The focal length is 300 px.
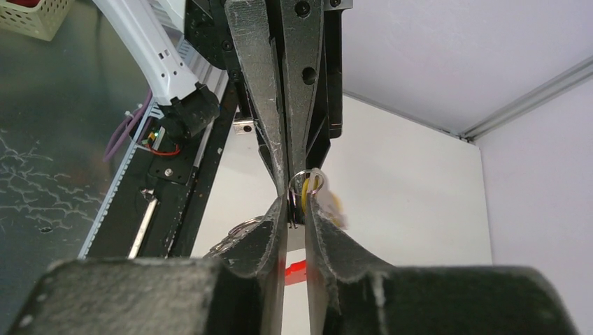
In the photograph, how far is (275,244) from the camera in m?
0.087

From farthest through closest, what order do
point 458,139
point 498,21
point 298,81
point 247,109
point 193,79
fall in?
point 458,139
point 498,21
point 193,79
point 247,109
point 298,81

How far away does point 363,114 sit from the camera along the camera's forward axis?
788 millimetres

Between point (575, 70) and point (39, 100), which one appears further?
point (575, 70)

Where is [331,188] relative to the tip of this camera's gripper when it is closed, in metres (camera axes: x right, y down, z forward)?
(0.075, 0.029, 0.524)

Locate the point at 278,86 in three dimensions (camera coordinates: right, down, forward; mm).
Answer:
(-11, -44, 163)

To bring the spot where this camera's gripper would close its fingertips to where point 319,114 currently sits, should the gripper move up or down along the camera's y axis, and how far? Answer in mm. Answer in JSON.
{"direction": "up", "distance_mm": 50}

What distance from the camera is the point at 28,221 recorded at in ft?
1.521

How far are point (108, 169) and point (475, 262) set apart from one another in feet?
2.709

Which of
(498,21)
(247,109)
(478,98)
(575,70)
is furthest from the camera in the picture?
(478,98)

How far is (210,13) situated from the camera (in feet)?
0.904

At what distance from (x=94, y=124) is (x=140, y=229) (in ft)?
0.709

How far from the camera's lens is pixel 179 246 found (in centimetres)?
53.2

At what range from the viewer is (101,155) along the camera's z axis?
53.5cm

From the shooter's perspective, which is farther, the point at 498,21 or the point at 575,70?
the point at 575,70

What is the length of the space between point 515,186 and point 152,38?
0.853 m

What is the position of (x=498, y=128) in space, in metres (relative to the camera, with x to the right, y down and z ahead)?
(0.567, -0.111, 0.851)

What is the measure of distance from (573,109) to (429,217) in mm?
397

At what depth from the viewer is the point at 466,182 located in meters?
0.823

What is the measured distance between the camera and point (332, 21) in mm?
179

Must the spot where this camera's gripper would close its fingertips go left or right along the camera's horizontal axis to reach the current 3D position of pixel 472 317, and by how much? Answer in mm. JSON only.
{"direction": "right", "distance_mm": 19}

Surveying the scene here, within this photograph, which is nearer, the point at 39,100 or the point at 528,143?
the point at 39,100

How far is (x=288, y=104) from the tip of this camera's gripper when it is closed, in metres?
0.052

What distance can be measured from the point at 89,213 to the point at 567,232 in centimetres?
91.2

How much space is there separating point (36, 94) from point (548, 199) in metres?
1.060

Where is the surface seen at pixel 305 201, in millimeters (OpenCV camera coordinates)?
(3, 16, 140)

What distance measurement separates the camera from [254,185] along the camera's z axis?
24.26 inches
